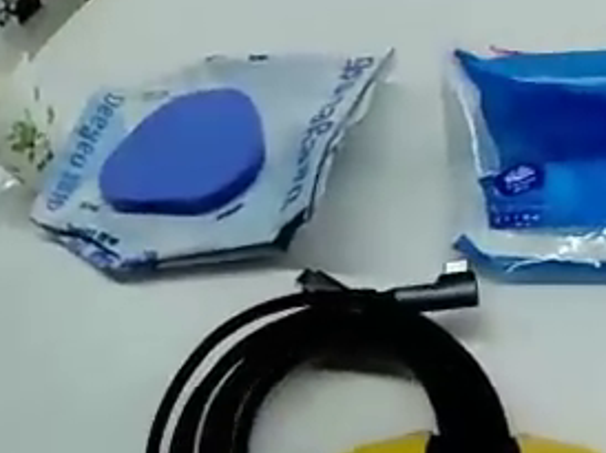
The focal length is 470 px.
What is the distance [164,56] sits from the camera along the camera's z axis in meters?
0.341

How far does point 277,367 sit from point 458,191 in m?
0.087

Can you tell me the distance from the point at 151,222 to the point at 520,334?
0.168 m

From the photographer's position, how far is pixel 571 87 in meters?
0.123

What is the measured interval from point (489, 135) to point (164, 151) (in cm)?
16.2

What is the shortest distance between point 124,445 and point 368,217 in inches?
5.17

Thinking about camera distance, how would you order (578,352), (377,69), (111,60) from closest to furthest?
(578,352) → (377,69) → (111,60)

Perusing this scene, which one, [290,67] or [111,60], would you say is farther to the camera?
[111,60]

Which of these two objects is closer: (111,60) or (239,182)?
(239,182)

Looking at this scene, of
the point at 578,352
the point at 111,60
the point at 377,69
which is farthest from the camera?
the point at 111,60

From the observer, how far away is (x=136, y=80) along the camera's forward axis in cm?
33.7

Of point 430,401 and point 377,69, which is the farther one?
point 377,69

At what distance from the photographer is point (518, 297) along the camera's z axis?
0.428ft

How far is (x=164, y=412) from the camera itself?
151 millimetres

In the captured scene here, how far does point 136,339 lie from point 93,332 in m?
0.031

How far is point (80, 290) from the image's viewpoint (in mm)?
222

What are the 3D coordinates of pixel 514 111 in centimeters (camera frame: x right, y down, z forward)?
(6.5, -3.7, 13.4)

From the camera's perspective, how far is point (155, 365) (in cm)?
17.5

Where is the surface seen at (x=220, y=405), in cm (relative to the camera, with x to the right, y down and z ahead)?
(-3.0, 5.5, 14.2)

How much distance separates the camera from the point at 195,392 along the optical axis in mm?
148

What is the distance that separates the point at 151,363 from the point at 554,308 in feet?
0.491

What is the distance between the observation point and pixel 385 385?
133mm

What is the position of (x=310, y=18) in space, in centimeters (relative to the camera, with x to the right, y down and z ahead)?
(-0.3, -13.1, 28.2)
